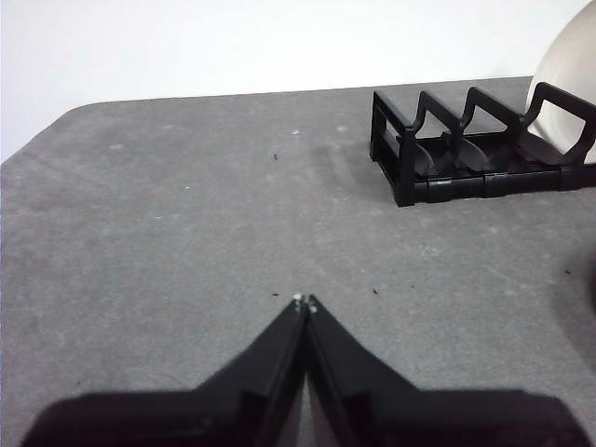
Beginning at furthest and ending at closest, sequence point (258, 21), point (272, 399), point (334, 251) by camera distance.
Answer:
1. point (258, 21)
2. point (334, 251)
3. point (272, 399)

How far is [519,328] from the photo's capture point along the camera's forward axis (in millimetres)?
276

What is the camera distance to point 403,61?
756mm

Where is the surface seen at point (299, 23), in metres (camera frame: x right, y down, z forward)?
(-0.009, -0.333, 0.706)

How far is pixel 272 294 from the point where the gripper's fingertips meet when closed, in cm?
18.3

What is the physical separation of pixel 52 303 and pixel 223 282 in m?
0.13

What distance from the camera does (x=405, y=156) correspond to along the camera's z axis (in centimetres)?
39.0

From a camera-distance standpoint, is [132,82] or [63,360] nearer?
[63,360]

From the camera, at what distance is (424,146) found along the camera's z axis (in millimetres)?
494

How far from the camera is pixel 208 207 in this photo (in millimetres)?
425

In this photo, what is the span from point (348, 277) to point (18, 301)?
0.819 ft

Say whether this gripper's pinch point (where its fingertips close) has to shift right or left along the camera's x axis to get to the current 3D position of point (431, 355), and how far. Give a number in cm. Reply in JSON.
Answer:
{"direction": "right", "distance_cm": 7.8}

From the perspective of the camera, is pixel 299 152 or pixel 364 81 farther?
pixel 364 81

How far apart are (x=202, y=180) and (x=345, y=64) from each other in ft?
1.33

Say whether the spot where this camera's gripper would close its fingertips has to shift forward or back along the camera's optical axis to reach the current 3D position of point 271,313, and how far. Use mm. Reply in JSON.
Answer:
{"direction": "forward", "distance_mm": 164}

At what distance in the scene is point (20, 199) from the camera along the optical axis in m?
0.45

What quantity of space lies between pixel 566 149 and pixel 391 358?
35.8 cm

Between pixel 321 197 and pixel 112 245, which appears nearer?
pixel 112 245

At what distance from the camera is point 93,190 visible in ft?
1.52

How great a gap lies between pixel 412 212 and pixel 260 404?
352mm

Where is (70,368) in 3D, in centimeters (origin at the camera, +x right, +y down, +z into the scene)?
(-14.7, 9.0, 26.6)

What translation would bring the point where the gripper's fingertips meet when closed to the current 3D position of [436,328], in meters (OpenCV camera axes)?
(0.086, 0.042, 0.146)

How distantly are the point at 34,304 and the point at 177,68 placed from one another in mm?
523

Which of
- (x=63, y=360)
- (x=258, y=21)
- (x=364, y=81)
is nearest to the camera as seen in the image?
(x=63, y=360)

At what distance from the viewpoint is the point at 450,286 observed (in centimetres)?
31.2

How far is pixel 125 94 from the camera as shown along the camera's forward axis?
0.74 metres

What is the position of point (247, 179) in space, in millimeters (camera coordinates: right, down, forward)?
(-65, -50, 474)
